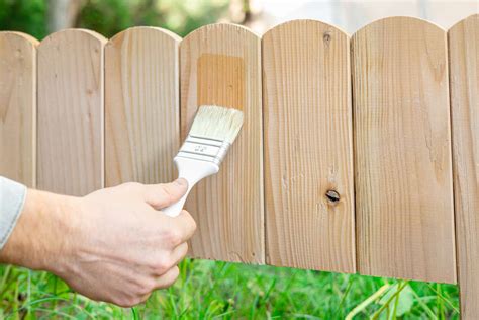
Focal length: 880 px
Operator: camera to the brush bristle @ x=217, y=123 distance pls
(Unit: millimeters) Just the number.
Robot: 818
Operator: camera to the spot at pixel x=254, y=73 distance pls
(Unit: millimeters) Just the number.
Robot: 826
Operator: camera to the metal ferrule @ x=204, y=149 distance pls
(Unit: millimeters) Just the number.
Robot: 792
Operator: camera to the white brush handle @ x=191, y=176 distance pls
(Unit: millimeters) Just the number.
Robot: 784
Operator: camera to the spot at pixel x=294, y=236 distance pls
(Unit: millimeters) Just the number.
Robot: 817
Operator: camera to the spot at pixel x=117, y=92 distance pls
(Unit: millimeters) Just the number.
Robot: 883
